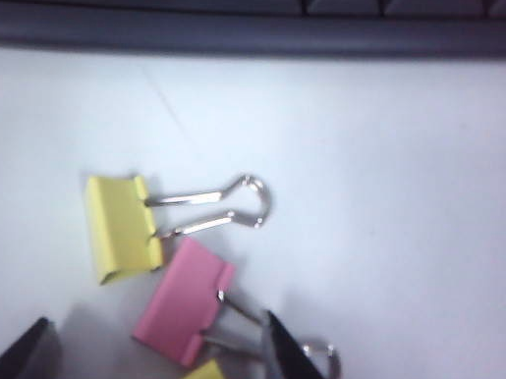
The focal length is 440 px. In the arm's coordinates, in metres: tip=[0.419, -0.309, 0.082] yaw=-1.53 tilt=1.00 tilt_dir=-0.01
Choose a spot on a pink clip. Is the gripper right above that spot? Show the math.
Pink clip: pixel (183, 300)
Where the gripper would land: (156, 332)
Offset right in the picture: about 0.005 m
Offset up in the picture: about 0.005 m
Picture right, in the arm's axes = (cos(yaw), sin(yaw)) = (cos(-1.53), sin(-1.53)) = (0.041, -0.999)
Picture up, in the arm's axes = (-sin(yaw), cos(yaw)) = (0.999, 0.041)
Move = offset right * picture right + offset up * picture up = 0.005 * (0.041, -0.999) + 0.005 * (0.999, 0.041) = (0.005, -0.005) m
Target = tip + move = (0.419, -0.309) + (0.005, -0.005) = (0.424, -0.314) m
Distance to move = sqrt(0.005^2 + (-0.005)^2) = 0.007 m
Lined up (within 0.02 m)? 0.007 < 0.02, so yes
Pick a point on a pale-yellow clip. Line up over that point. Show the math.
Pale-yellow clip: pixel (123, 226)
Where the gripper would land: (156, 332)
Offset right in the picture: about -0.008 m
Offset up in the picture: about 0.019 m
Picture right, in the arm's axes = (cos(yaw), sin(yaw)) = (cos(-1.53), sin(-1.53)) = (0.041, -0.999)
Picture up, in the arm's axes = (-sin(yaw), cos(yaw)) = (0.999, 0.041)
Move = offset right * picture right + offset up * picture up = -0.008 * (0.041, -0.999) + 0.019 * (0.999, 0.041) = (0.019, 0.009) m
Target = tip + move = (0.419, -0.309) + (0.019, 0.009) = (0.438, -0.300) m
Distance to move = sqrt(0.019^2 + 0.009^2) = 0.021 m
Lined up before the move (within 0.02 m)? 0.021 >= 0.02, so no
